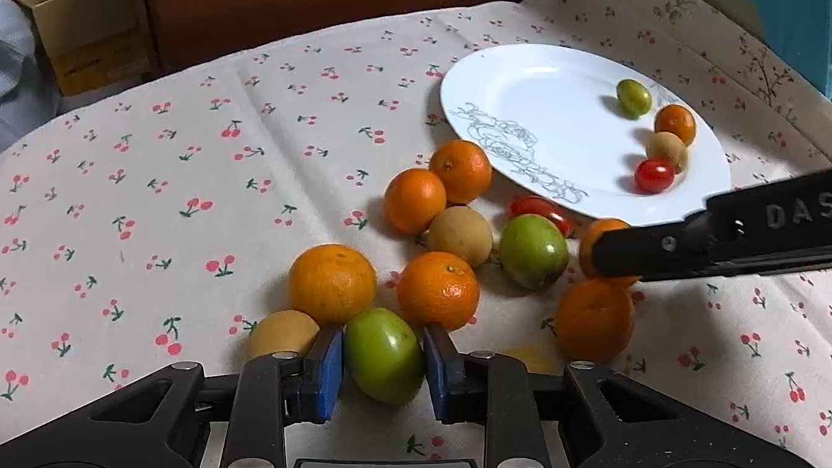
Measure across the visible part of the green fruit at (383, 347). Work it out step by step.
Actual size ≈ 3.1 cm
Endpoints: (383, 307), (383, 404)
Size in the image = 404 - 307 = 97 px
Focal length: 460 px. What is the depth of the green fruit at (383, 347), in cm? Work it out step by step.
Distance from the camera = focal length · actual size / size in the image = 460 · 3.1 / 97 = 14.7 cm
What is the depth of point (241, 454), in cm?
6.3
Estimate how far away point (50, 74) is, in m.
0.437
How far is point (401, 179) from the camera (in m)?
0.209
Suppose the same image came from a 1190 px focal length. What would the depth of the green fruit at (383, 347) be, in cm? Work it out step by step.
Distance from the camera = focal length · actual size / size in the image = 1190 · 3.1 / 97 = 38.0 cm
